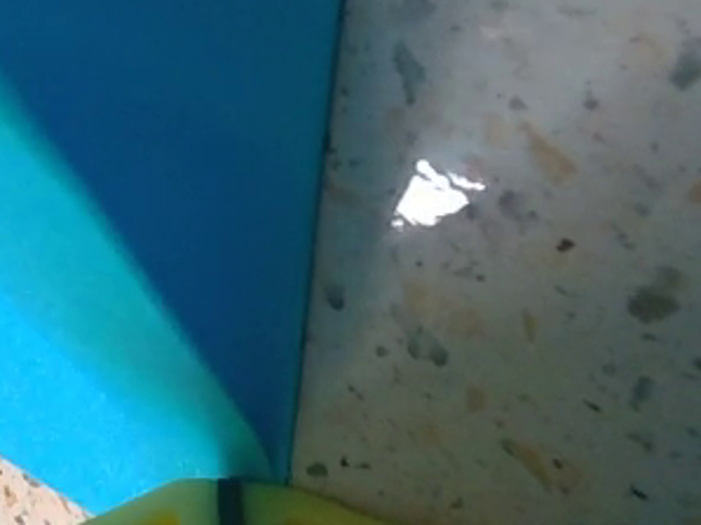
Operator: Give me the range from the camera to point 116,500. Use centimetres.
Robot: 10.4 cm
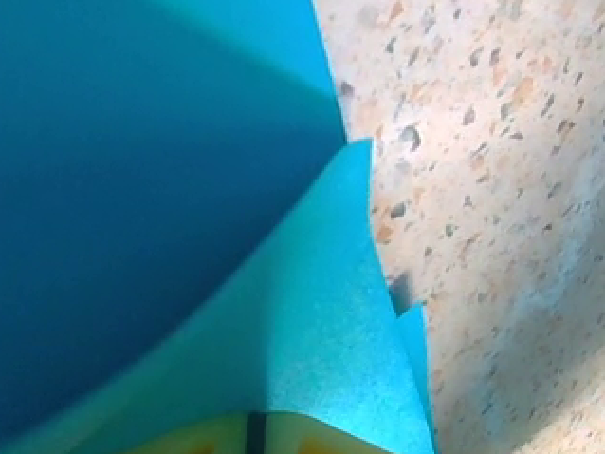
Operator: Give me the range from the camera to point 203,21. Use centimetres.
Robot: 6.1 cm
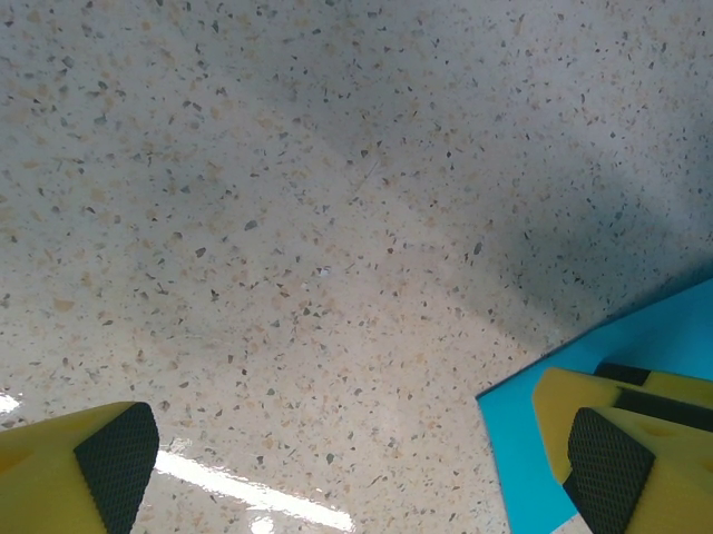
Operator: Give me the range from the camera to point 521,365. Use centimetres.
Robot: 20.3 cm
